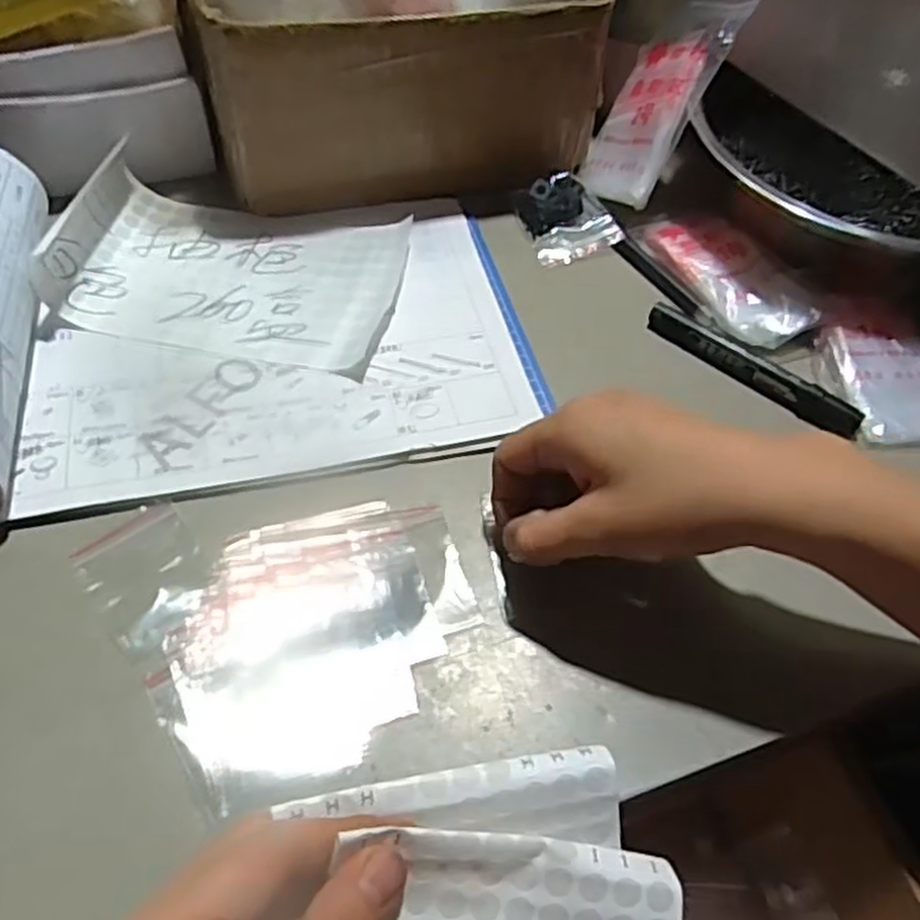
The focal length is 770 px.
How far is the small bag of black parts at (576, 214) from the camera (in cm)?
51.3
